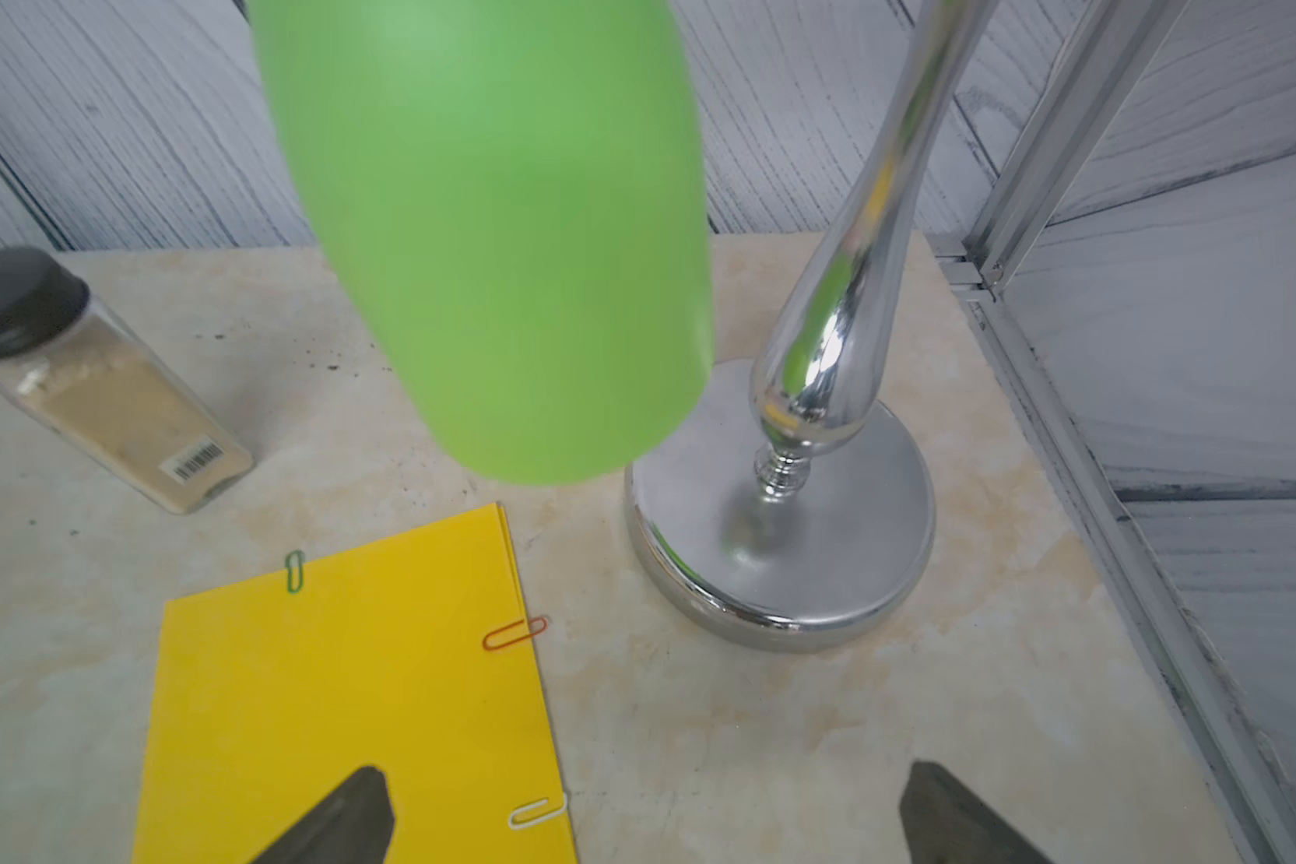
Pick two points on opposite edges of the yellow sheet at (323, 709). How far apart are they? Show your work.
Physical size ≈ 15.2 cm
Edge pixels: (151, 709), (546, 709)
Apparent size = 546 - 151 = 395 px
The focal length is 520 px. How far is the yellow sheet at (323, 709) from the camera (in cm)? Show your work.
Distance = focal length × physical size / apparent size = 520 × 15.2 / 395 = 20.0 cm
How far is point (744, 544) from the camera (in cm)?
22.2
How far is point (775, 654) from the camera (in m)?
0.22
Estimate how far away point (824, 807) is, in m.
0.19
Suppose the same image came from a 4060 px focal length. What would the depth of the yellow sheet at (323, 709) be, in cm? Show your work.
Distance = focal length × physical size / apparent size = 4060 × 15.2 / 395 = 156.2 cm
